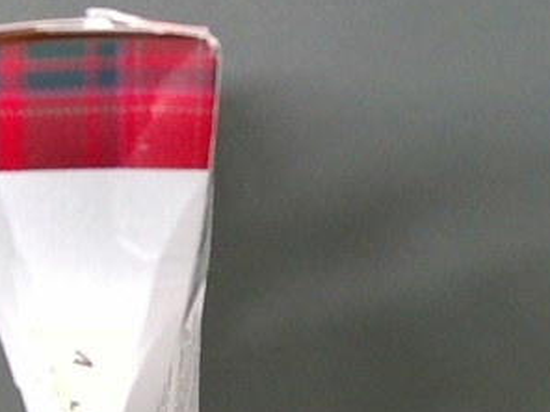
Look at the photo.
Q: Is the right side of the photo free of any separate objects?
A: Yes, only a plain background is visible on the right side.
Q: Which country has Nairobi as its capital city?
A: Nairobi is the capital city of Kenya.
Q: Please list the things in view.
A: A package and a grey surface
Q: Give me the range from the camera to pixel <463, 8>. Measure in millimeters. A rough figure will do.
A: About 282 mm.
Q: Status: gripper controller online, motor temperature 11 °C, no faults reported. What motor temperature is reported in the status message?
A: 11 °C
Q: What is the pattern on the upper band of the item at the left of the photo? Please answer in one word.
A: Plaid
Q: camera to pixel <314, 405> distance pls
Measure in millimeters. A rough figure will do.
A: About 297 mm.
